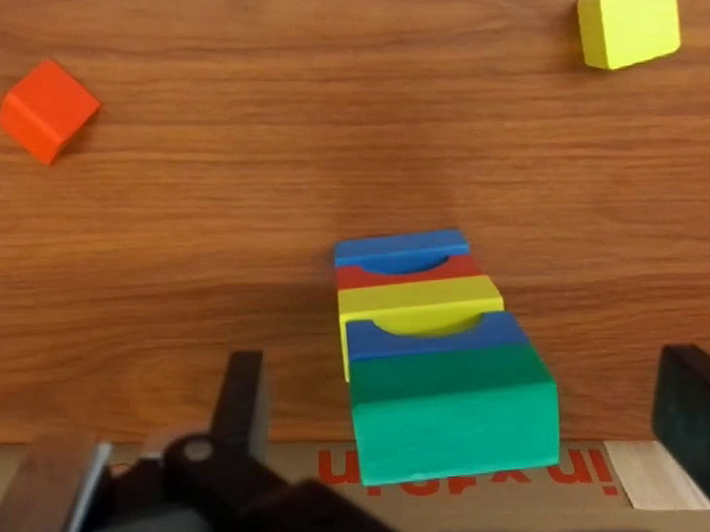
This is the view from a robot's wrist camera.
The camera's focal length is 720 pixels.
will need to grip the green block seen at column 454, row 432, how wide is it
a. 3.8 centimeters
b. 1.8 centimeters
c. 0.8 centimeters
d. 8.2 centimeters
a
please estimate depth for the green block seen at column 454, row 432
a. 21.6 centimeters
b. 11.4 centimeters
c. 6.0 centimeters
a
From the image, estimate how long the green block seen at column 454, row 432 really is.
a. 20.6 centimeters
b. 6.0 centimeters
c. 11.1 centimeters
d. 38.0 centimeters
b
